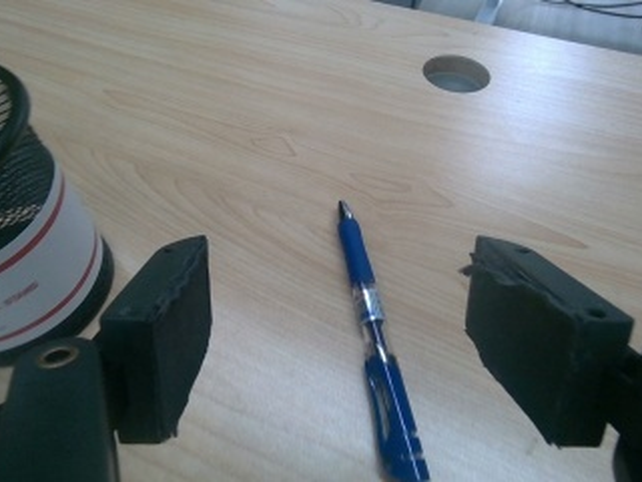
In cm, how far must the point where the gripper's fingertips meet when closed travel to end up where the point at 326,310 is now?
10.1

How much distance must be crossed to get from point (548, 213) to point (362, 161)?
0.11 m

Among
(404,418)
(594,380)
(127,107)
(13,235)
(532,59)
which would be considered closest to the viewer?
(594,380)

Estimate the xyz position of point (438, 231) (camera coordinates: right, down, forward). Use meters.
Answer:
(0.063, -0.005, 0.240)

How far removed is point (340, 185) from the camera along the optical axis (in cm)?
25.8

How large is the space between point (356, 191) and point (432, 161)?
0.06 metres

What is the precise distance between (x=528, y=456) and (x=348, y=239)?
0.396 ft

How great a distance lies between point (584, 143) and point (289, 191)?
0.19 meters

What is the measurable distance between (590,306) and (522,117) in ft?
0.87

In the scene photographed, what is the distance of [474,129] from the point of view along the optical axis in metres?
0.29

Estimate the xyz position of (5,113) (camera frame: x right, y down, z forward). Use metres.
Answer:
(-0.124, -0.050, 0.164)

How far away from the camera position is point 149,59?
0.34 metres

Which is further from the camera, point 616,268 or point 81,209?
point 616,268

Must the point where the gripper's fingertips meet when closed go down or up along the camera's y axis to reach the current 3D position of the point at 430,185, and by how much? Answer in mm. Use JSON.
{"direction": "up", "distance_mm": 39}

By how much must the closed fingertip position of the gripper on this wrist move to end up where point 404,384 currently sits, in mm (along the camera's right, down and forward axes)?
(31, 53, 71)

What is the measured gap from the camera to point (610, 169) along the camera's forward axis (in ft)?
0.89

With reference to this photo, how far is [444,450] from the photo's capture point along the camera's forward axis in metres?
0.17

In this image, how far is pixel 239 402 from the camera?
7.20 inches

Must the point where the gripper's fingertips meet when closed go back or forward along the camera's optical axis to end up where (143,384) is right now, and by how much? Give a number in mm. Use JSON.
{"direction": "back", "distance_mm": 44}

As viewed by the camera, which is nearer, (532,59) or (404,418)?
(404,418)

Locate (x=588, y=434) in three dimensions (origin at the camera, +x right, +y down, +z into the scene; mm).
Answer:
(44, 32, 73)

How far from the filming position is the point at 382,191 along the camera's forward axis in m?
0.26

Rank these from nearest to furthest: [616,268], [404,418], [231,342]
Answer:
[404,418]
[231,342]
[616,268]

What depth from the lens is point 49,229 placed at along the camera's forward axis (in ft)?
0.53

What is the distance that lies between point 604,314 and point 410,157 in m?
0.21

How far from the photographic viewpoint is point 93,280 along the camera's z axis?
0.20 m

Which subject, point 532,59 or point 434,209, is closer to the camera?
point 434,209
